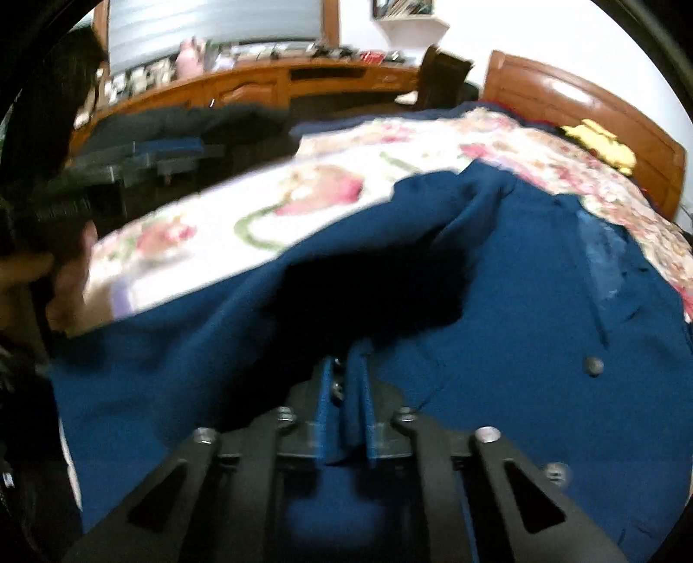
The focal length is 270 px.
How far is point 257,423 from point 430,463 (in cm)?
4.8

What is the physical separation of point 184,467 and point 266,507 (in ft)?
0.087

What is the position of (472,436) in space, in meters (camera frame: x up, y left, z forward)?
(-0.044, -0.037, 0.063)

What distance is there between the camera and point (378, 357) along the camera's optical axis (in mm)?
118

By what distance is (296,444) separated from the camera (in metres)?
0.064

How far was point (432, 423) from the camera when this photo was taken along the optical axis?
0.224ft

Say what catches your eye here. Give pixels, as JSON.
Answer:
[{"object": "jacket", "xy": [498, 347]}]

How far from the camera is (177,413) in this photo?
81 mm

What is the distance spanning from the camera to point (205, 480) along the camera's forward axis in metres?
0.046

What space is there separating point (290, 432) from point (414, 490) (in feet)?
0.125

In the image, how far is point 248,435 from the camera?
63mm

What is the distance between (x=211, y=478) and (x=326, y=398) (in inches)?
1.84

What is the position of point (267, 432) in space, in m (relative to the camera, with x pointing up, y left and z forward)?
(-0.041, 0.021, 0.064)

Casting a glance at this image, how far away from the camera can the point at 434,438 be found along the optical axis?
2.45 inches

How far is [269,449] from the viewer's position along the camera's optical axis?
5.8cm
